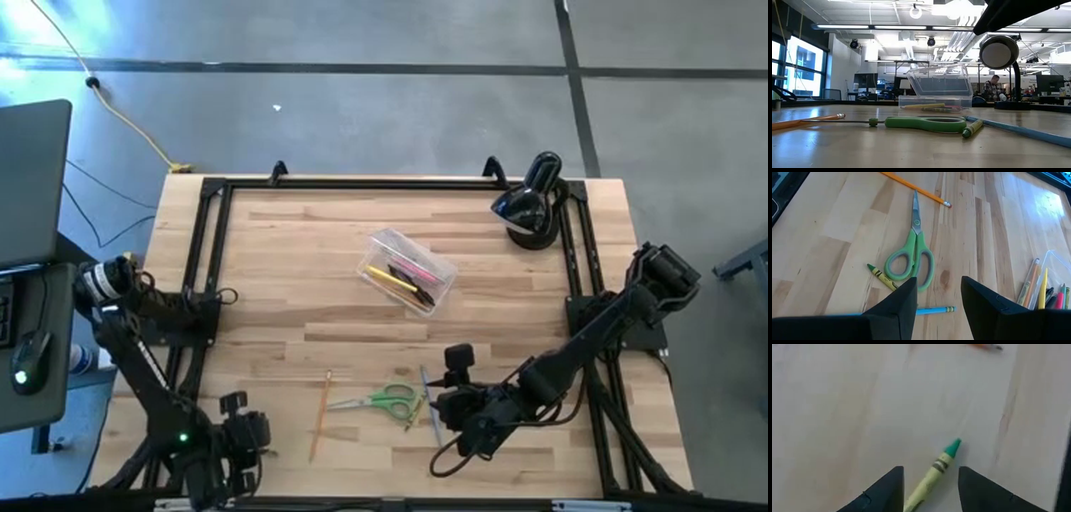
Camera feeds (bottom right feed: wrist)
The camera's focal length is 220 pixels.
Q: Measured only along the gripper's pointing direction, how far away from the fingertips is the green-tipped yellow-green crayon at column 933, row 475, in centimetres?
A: Roughly 2.7 centimetres ahead of the tips.
